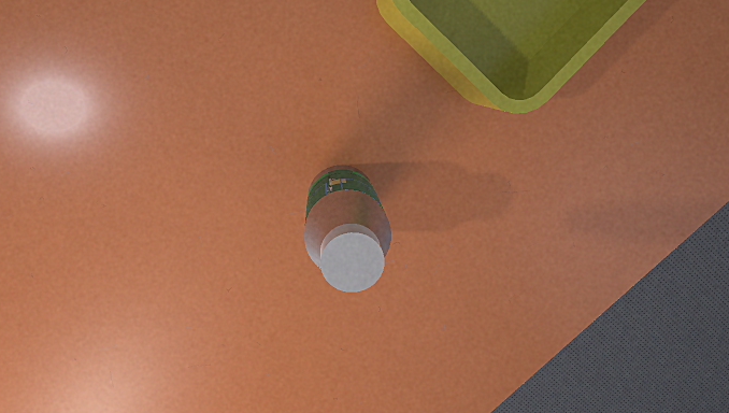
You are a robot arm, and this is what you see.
the bottle near column 346, row 228 observed depth: 224mm
the bin near column 522, row 1 depth: 302mm
sensor-to-spot at pixel column 268, row 350 distance: 359mm
the spot at pixel column 215, row 175 depth value: 317mm
measured depth of the spot at pixel column 414, row 101: 316mm
